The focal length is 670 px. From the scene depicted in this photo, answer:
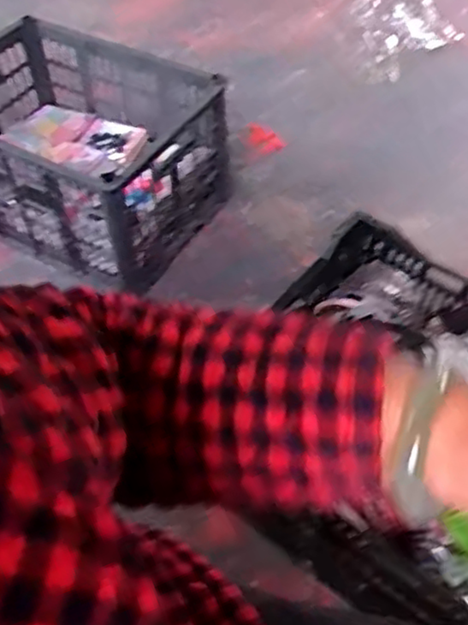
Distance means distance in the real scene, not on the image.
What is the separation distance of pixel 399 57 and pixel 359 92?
16.6 centimetres

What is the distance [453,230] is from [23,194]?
2.593ft

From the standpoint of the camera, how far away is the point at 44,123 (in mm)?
1420

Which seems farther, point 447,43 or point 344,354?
point 447,43

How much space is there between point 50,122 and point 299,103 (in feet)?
2.180

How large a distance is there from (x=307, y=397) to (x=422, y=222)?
1.032 metres

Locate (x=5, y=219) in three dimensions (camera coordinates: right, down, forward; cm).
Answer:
(-44.6, -18.1, 129.9)

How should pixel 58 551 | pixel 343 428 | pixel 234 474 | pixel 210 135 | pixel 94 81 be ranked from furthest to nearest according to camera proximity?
pixel 94 81 > pixel 210 135 > pixel 234 474 > pixel 343 428 > pixel 58 551

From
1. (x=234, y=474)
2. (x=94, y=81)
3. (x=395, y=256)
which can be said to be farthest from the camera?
(x=94, y=81)

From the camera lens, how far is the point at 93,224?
45.60 inches

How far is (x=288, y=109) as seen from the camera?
5.704 feet

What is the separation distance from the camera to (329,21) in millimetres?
1783

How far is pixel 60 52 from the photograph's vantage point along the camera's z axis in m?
1.358

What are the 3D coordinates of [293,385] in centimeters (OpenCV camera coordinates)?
(2.8, 3.4, 32.0)

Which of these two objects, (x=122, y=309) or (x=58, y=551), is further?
(x=122, y=309)

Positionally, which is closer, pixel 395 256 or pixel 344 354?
pixel 344 354

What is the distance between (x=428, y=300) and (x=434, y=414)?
0.687 metres

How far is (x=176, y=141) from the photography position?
1115 millimetres

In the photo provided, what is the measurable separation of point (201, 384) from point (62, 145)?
3.613ft

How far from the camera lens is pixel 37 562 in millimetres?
190

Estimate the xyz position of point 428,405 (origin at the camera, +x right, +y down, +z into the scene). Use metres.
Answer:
(0.087, 0.041, 0.303)

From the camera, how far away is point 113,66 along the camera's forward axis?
1308 mm

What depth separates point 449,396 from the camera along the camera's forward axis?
297mm
